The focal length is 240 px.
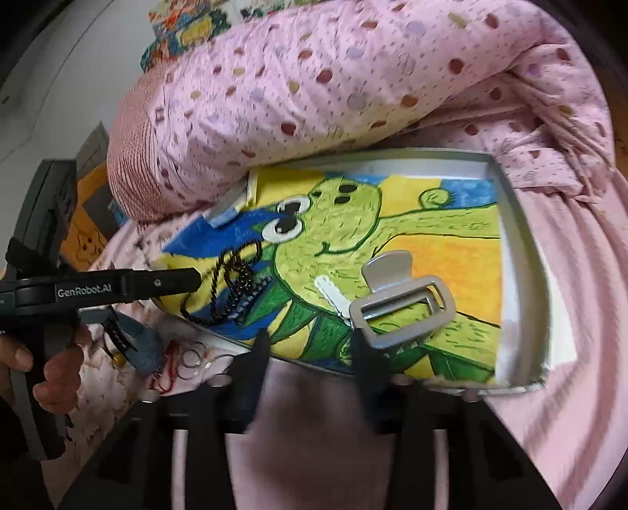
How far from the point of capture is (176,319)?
239 mm

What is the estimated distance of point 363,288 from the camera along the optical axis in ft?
0.611

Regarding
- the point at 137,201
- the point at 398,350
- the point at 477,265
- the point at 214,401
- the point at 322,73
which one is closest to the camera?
the point at 214,401

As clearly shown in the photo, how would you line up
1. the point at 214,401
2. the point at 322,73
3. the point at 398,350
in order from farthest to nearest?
1. the point at 322,73
2. the point at 398,350
3. the point at 214,401

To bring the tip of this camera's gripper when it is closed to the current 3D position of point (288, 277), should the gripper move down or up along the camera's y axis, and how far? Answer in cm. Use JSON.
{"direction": "up", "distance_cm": 3.3}

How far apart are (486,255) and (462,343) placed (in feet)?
0.270

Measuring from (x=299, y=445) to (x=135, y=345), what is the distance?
0.182 metres

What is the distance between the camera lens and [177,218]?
0.439 meters

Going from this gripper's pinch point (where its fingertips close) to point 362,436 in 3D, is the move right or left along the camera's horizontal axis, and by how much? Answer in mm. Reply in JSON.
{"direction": "right", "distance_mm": 29}

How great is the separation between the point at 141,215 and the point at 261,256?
1.191ft

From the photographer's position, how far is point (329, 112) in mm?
205

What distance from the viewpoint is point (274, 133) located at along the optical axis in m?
0.239

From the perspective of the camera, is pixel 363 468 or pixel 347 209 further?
pixel 347 209

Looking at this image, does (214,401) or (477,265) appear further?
(477,265)

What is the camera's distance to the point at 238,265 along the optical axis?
259 mm

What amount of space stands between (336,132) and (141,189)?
0.373 metres

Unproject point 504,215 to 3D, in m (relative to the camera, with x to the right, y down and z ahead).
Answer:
(0.183, -0.055, 0.168)

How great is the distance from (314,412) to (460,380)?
0.094 m

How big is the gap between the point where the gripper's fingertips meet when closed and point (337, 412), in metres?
0.052

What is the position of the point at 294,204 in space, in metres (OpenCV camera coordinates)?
(-0.020, -0.089, 0.302)

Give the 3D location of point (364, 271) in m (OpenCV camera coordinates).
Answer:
(0.032, -0.001, 0.138)

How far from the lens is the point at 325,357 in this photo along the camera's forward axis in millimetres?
157

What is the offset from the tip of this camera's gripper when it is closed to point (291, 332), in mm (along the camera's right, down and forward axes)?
(-15, 9, 52)

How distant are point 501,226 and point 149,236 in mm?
582

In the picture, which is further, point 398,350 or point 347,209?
point 347,209

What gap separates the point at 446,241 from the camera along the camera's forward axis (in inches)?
7.25

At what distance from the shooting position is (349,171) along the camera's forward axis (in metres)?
0.291
